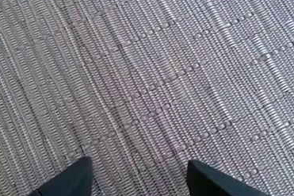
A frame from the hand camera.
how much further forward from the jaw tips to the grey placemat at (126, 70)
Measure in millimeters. 26 millimeters
